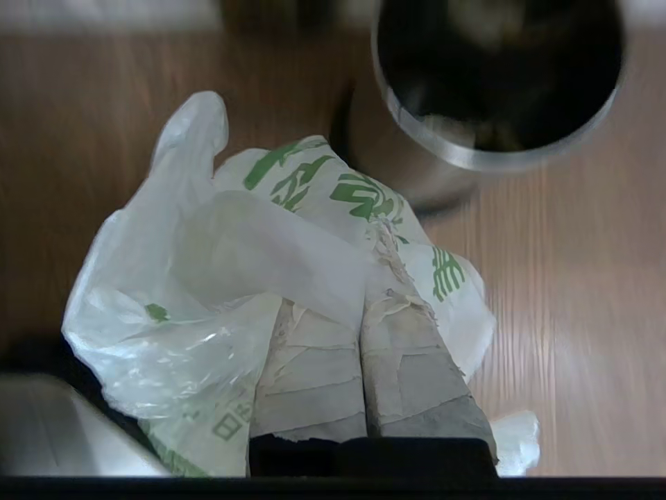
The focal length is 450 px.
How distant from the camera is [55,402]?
0.359 metres

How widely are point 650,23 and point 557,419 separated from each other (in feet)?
1.914

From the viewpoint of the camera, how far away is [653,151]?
67.4cm

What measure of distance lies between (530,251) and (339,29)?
1.366 ft

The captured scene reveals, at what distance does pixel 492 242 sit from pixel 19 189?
0.675 m

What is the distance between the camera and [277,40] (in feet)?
2.087

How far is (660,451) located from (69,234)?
88.0 cm

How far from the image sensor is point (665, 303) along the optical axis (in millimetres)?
674

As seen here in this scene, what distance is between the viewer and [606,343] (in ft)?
2.168

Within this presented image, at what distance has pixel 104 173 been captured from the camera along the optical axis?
0.616m

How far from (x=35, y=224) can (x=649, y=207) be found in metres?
0.882

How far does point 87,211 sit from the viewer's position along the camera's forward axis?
61.3 centimetres

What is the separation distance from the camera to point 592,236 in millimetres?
662

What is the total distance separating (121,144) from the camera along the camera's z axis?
0.619m

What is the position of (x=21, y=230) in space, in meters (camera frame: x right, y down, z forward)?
(-0.443, -0.028, 0.607)

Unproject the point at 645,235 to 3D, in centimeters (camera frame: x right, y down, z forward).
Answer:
(45.0, -2.0, 67.2)

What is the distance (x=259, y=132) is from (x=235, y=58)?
0.367ft

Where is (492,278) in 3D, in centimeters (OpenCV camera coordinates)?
(22.3, 4.1, 64.4)
